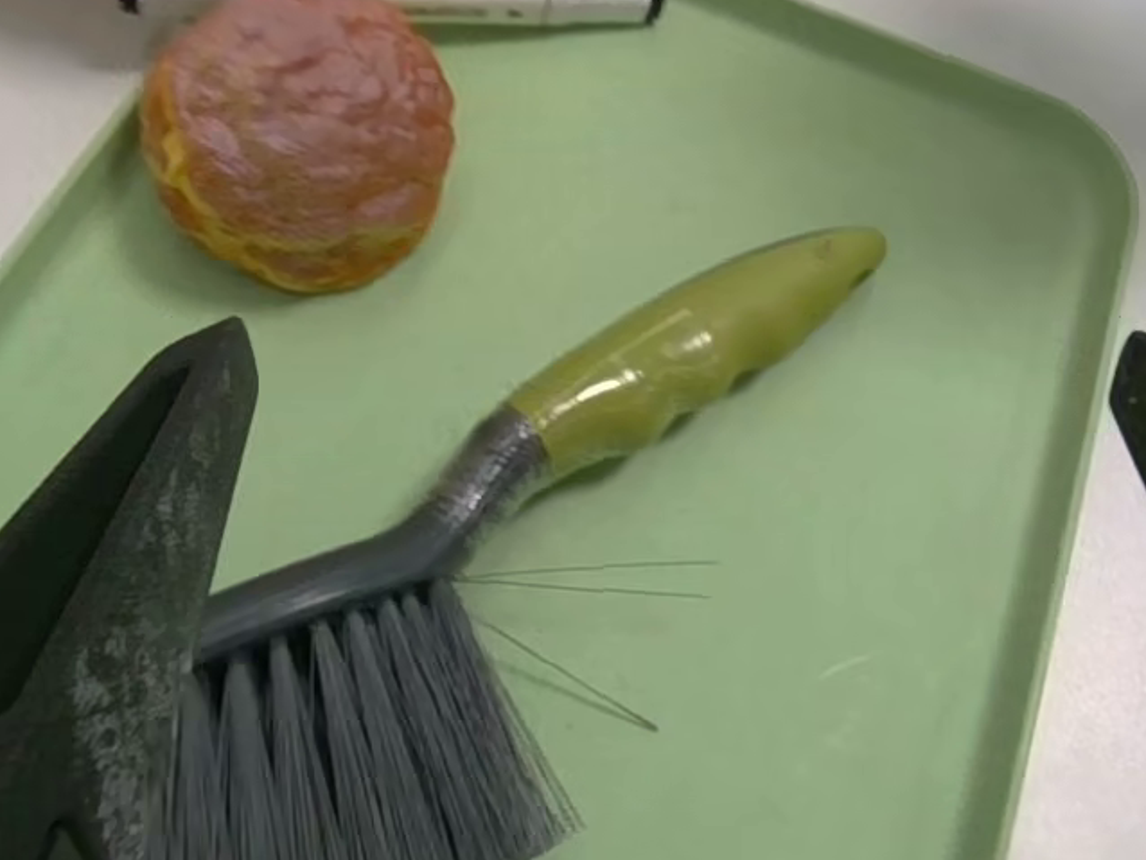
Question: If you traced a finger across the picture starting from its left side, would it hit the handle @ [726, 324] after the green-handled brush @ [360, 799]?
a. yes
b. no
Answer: a

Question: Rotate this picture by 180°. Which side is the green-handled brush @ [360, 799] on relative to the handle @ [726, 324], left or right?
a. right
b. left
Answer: a

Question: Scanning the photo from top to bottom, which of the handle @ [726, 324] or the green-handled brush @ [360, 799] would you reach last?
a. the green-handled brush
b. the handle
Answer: a

